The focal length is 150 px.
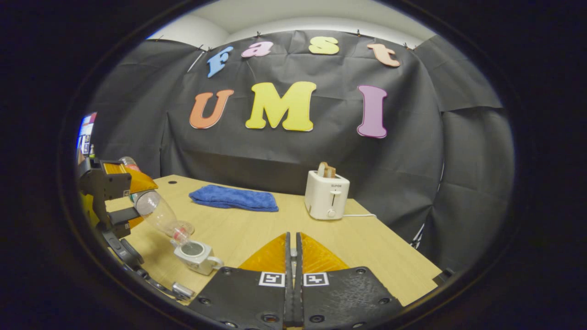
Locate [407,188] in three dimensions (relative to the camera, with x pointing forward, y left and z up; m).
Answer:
(0.522, -0.522, -0.050)

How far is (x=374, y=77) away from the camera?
47.1cm

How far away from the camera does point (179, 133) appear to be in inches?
28.33

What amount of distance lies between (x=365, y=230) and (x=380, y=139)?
1.360 ft

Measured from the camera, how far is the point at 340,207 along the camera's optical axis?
454 millimetres

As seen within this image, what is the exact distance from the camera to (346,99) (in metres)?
0.54

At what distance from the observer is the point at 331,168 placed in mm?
510

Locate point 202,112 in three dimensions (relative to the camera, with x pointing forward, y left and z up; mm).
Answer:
(711, 514, 446)

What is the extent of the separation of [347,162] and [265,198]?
38.4cm

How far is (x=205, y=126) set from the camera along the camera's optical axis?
2.356 ft

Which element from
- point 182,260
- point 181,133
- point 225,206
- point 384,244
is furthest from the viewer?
point 181,133

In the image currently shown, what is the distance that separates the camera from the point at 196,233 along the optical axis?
302 mm

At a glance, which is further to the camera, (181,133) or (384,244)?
(181,133)

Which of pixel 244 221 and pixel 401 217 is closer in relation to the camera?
pixel 244 221

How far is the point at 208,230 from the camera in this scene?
1.090 ft

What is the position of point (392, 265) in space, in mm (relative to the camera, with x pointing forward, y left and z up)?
(218, -226, -215)

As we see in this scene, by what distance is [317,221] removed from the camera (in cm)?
46.0

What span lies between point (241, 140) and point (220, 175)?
0.25 meters

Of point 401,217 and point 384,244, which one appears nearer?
point 384,244

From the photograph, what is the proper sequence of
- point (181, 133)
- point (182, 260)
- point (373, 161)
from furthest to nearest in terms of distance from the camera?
point (181, 133)
point (373, 161)
point (182, 260)

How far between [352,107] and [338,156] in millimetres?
256

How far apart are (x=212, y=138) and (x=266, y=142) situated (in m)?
0.32

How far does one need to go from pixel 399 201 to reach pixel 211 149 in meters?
0.98
